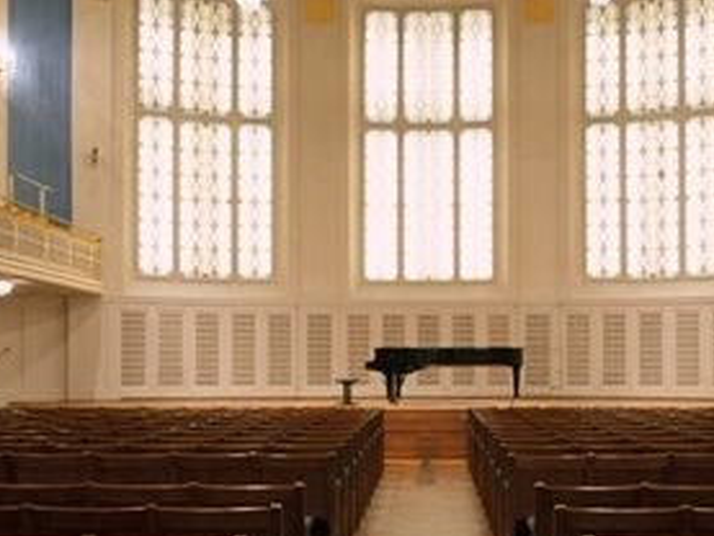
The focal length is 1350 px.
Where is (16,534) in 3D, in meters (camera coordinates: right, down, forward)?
(-1.28, 1.01, 5.22)

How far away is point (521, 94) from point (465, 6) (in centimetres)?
220

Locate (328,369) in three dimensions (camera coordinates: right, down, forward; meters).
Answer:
(-0.53, 1.94, 26.00)

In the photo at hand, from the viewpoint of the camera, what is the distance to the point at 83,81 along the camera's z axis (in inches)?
978

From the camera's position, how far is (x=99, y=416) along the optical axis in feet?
50.6

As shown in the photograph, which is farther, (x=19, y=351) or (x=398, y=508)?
(x=19, y=351)

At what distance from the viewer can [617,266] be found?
85.4 ft

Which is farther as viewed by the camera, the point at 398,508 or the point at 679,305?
the point at 679,305

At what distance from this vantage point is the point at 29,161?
78.9ft

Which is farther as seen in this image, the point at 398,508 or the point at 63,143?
the point at 63,143

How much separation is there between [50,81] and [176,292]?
178 inches

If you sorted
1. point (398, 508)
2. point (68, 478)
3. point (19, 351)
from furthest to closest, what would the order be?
point (19, 351)
point (398, 508)
point (68, 478)

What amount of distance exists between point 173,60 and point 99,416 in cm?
1237

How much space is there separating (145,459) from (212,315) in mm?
18093

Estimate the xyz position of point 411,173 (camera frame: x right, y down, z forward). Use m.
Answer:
(1.09, -1.89, 27.07)

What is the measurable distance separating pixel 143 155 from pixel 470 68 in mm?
6694

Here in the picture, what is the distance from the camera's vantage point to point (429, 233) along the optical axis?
1062 inches

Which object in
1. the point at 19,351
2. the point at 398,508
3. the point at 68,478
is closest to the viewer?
the point at 68,478

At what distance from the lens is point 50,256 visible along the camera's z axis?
21661 mm

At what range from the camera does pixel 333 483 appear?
331 inches

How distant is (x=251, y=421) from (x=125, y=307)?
38.9 ft

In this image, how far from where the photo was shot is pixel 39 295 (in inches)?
965

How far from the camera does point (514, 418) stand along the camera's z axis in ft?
45.8
